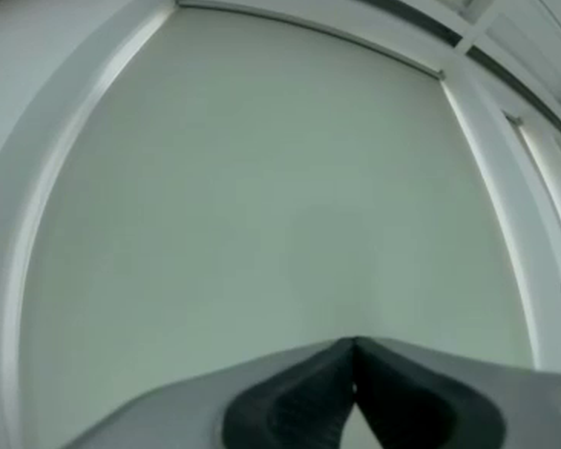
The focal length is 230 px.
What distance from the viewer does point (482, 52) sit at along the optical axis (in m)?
1.11

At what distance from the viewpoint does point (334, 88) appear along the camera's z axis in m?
0.83

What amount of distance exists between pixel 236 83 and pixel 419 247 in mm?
800

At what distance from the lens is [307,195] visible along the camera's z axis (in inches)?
23.46

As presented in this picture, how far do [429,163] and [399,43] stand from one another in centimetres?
97.4

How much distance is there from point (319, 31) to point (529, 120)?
2096mm

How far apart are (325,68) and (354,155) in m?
0.51

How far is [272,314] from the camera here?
0.46 metres

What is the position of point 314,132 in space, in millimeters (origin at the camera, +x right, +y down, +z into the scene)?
(100, -292, 698)

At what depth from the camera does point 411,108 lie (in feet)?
2.97

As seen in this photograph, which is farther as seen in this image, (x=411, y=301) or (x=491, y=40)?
(x=491, y=40)

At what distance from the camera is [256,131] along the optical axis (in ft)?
2.17

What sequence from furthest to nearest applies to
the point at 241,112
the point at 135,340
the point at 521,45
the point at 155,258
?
the point at 521,45 → the point at 241,112 → the point at 155,258 → the point at 135,340

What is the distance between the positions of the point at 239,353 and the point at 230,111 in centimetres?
64.5

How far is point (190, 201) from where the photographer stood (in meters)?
0.54

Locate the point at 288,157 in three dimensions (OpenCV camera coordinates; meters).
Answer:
(0.020, -0.189, 0.639)

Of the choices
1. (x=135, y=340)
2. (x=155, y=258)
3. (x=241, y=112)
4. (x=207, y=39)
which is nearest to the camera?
(x=135, y=340)

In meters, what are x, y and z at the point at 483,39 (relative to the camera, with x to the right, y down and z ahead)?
(1.339, -1.368, 0.959)

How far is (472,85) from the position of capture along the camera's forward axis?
3.124 feet

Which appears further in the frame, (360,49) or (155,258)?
(360,49)

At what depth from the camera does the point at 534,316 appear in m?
0.53

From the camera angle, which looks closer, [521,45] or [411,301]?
[411,301]

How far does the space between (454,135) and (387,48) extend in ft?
2.39
